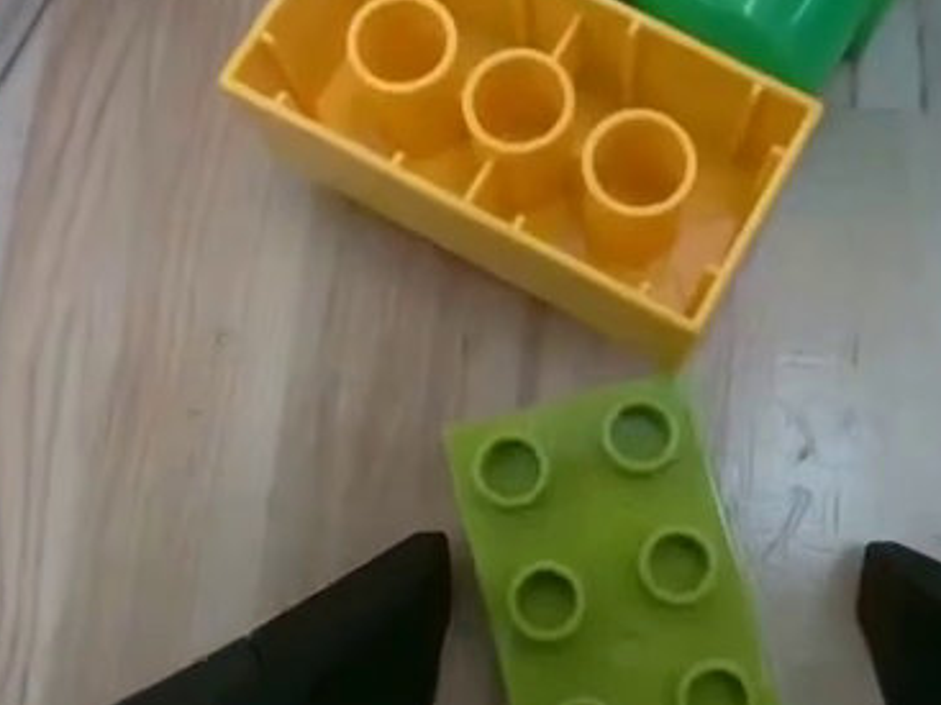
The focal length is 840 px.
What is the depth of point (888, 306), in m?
0.100
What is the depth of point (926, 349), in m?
0.100
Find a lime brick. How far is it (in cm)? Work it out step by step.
Position in the image: (616, 616)
Endpoints: (506, 688), (754, 623)
Span in the image = √((754 - 506)² + (688 - 623)²) = 256 px
True span ≈ 2.6 cm
Distance from the camera = focal length × true span / span in the image = 840 × 2.6 / 256 = 8.5 cm
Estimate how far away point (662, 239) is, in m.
0.090
